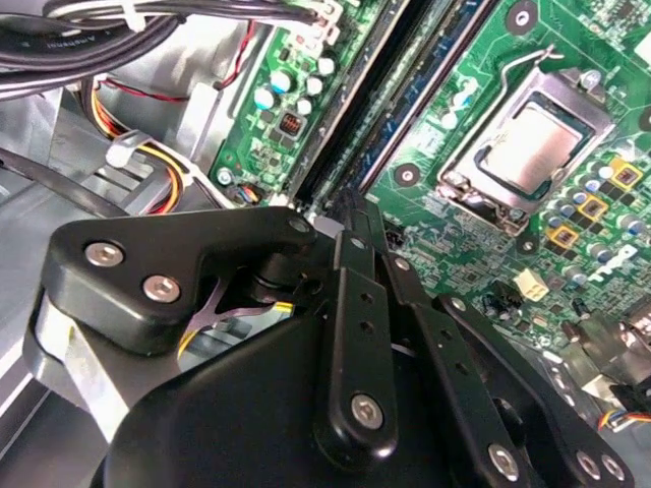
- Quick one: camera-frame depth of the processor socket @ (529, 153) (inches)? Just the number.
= 6.8
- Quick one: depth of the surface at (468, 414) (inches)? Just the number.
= 2.9
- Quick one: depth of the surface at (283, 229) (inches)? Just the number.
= 4.5
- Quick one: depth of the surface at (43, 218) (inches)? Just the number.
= 5.0
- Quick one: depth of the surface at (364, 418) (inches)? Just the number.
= 2.5
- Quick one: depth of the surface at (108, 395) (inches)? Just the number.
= 2.6
